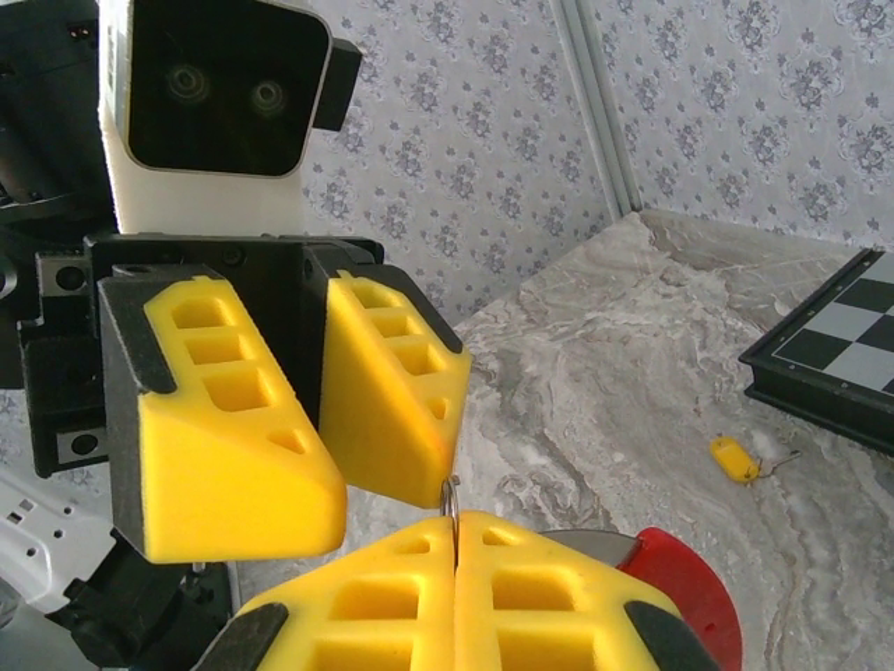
Input: Would the chessboard seen at <824, 366> be in the half of this photo touching the neighbouring image if the neighbour went on the right? Return JSON.
Output: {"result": "yes"}
Input: If this image were rotated 180 degrees, which side of the yellow tag seen at <731, 455> would the gripper be on, left or right? Return JSON.
Output: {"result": "right"}
